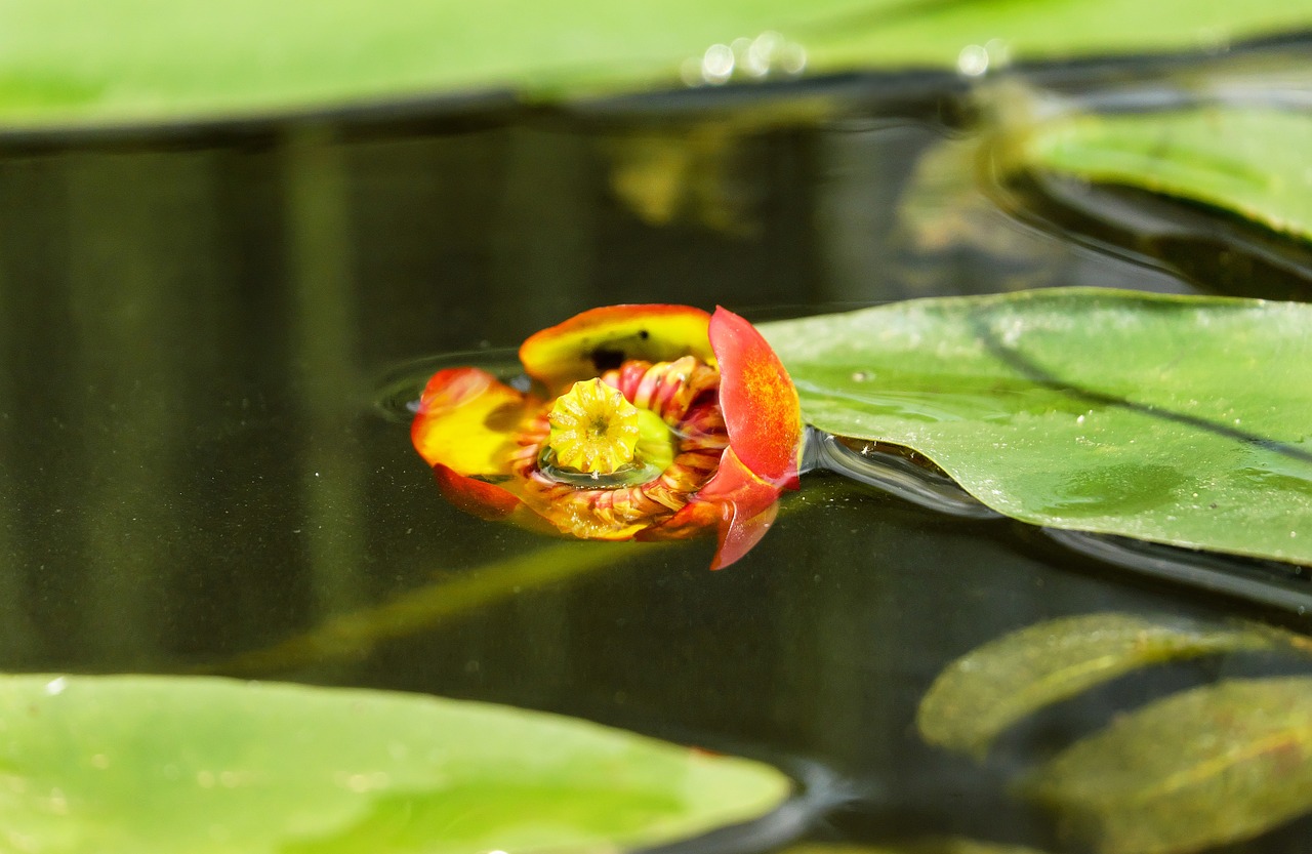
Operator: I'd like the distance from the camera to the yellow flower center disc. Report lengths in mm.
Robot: Maybe 181 millimetres.
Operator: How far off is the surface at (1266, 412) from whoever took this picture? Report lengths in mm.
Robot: 178 millimetres or so.
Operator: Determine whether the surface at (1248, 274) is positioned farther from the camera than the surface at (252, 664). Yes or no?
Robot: Yes.
